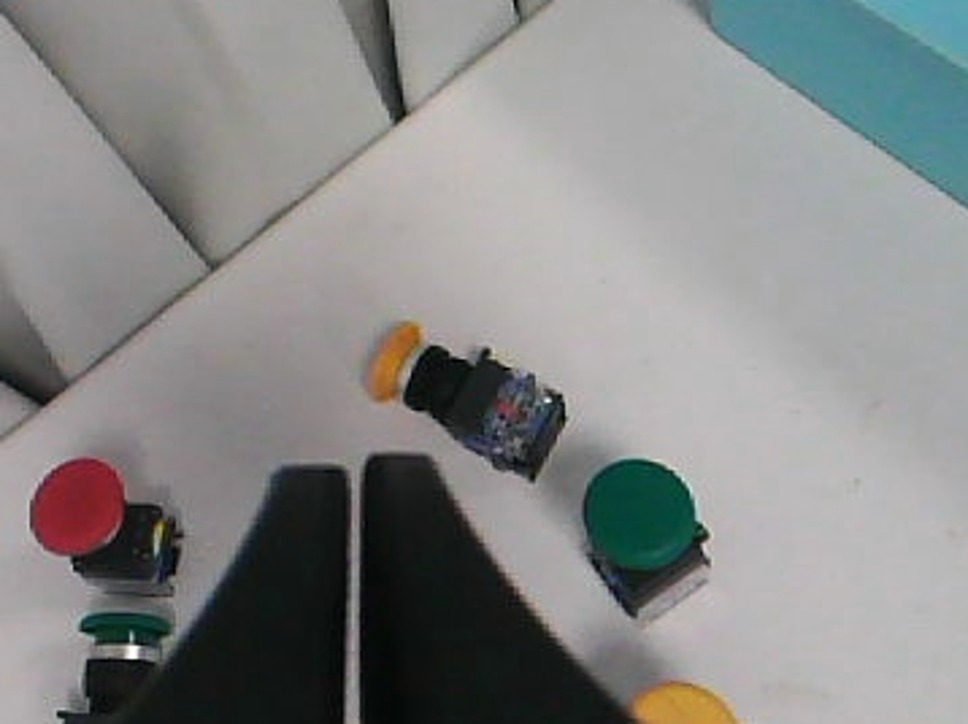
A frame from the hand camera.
Operator: To keep the yellow button @ x=680, y=714 from colliding with the red button @ x=79, y=498, which sideways direction in the image should it not be moved, left or right?
A: right
B: left
Robot: B
Operator: If the red button @ x=79, y=498 slid into the yellow button @ x=680, y=714, which way would the yellow button @ x=680, y=714 get knocked from the camera's view, left or right?
A: right
B: left
Robot: A
Operator: Trimming the image from the bottom edge upward, which of the red button @ x=79, y=498 or the yellow button @ x=680, y=714 stays visible longer?
A: the red button
B: the yellow button
Robot: A
